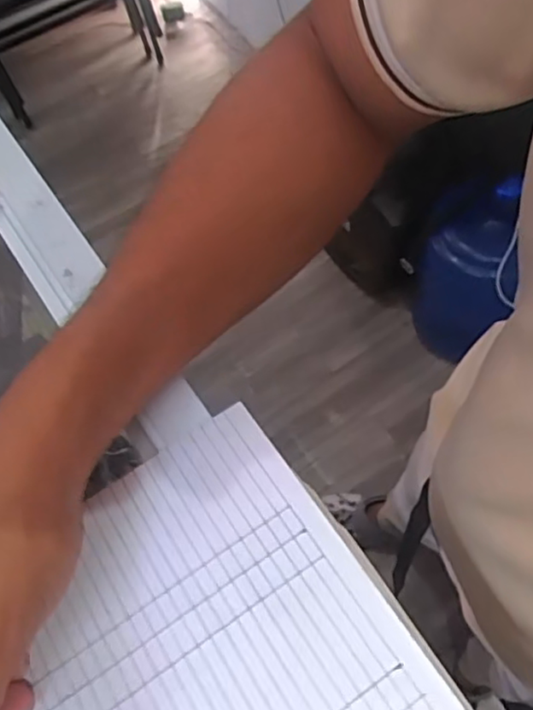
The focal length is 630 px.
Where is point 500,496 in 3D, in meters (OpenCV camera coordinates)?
(0.109, 0.066, 0.286)

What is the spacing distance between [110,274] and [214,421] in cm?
8.1

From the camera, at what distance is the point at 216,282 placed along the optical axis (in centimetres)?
29.7

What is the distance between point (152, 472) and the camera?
0.950 ft

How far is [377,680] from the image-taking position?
0.231m

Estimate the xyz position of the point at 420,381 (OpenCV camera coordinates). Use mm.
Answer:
(367, 64, 1484)

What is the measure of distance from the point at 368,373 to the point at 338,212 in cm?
118.4

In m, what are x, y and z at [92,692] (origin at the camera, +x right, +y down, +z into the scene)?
(-0.068, 0.133, 0.244)

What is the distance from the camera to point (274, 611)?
24.8cm

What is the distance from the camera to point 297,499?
0.271 meters

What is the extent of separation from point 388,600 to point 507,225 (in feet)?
3.467

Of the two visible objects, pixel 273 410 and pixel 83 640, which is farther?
pixel 273 410

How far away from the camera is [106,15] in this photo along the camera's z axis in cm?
200.9

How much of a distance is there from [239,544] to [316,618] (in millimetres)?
44

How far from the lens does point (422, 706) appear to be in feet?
0.736

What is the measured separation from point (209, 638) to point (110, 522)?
0.224ft

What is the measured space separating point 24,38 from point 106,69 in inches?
11.83

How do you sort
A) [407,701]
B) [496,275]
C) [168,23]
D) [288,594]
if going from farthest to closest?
1. [168,23]
2. [496,275]
3. [288,594]
4. [407,701]

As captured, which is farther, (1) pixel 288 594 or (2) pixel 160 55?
(2) pixel 160 55

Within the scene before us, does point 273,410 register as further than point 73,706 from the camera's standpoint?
Yes

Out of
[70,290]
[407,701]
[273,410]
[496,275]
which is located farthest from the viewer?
[273,410]

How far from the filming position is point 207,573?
26.0cm

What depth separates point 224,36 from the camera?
2112mm
